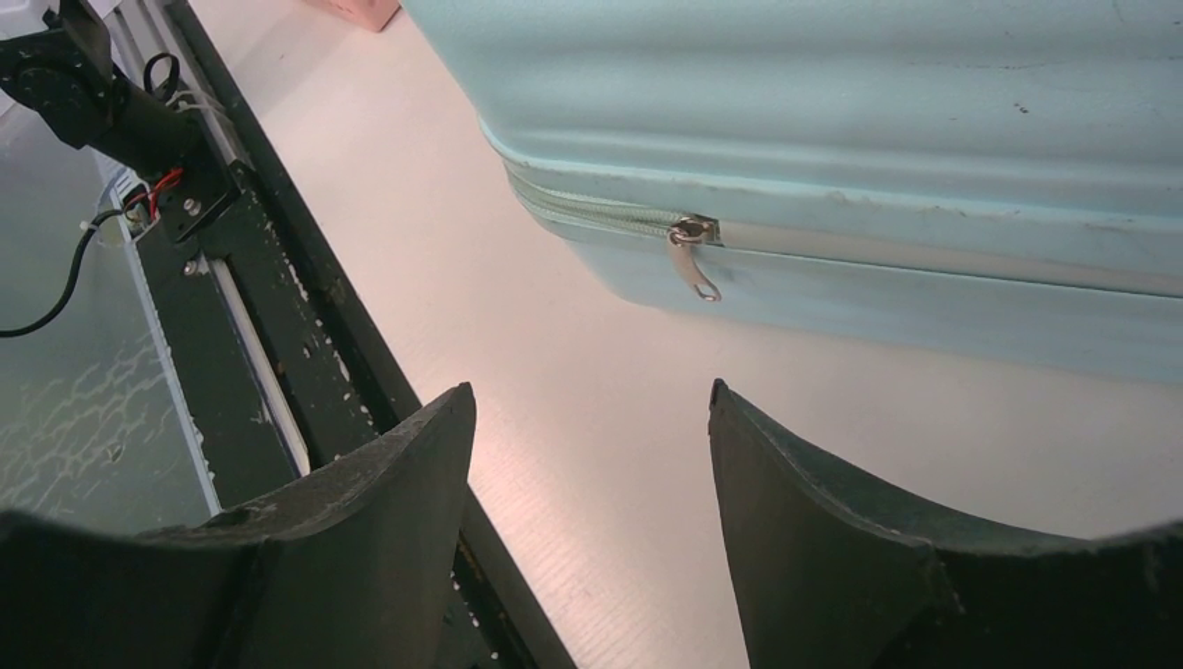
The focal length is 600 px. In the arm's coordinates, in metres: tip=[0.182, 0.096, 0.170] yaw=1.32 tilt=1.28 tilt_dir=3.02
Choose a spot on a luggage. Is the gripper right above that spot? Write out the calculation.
Luggage: pixel (889, 167)
Going straight down, the gripper lands at: (715, 479)
Gap right in the image ≈ 0.075 m
Gap up in the image ≈ 0.052 m
Image right, in the arm's axes = (cos(yaw), sin(yaw)) = (cos(1.32), sin(1.32)) = (0.248, 0.969)
Image up, in the arm's axes = (-sin(yaw), cos(yaw)) = (-0.969, 0.248)
Move = gap right · image right + gap up · image up = 0.075 · (0.248, 0.969) + 0.052 · (-0.969, 0.248) = (-0.032, 0.086) m
Goal = tip + move = (0.182, 0.096) + (-0.032, 0.086) = (0.150, 0.182) m
Distance to move = √((-0.032)² + 0.086²) = 0.092 m
Lined up (within 0.02 m)? 0.092 ≥ 0.02, so no
